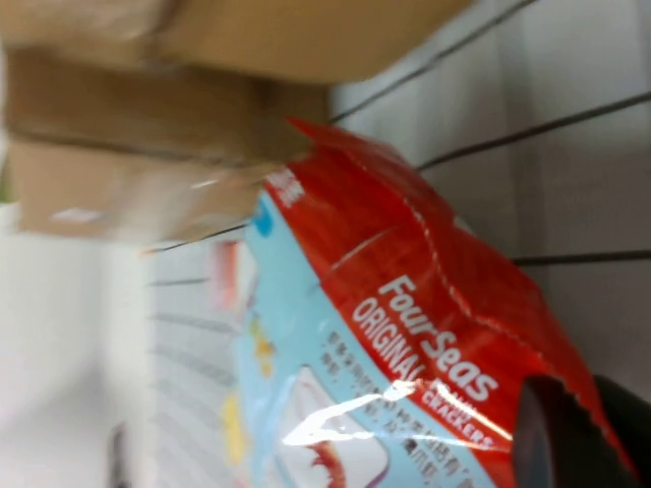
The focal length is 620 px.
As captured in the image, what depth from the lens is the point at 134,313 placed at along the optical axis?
0.754m

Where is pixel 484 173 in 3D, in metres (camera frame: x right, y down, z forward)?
(0.054, -0.028, 0.208)

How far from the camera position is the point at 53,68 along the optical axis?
9.77 inches

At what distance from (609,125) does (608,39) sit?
23 mm

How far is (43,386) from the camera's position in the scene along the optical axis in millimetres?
1113

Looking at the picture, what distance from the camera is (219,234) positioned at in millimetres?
457

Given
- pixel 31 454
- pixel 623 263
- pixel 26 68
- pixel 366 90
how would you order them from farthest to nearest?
pixel 31 454
pixel 366 90
pixel 26 68
pixel 623 263

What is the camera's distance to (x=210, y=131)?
0.280m

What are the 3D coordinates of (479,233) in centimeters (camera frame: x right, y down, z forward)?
(5.3, -0.8, 21.0)

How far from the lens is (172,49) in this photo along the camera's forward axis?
22.1 cm

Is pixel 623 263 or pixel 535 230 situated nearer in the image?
pixel 623 263

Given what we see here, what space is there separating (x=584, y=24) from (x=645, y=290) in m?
0.075

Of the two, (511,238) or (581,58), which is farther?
(511,238)

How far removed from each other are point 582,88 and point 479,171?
0.149ft

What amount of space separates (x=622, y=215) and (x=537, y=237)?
29 mm

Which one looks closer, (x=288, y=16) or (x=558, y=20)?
(x=558, y=20)

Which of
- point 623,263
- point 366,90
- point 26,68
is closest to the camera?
point 623,263

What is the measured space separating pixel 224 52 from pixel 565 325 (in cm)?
14.9

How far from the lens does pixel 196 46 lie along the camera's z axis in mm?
220

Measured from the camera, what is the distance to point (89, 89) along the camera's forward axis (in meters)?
0.255

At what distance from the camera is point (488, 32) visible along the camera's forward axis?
0.677 feet

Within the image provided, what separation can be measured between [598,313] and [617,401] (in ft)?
0.236

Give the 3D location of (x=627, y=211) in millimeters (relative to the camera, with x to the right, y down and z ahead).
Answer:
(79, -12, 162)
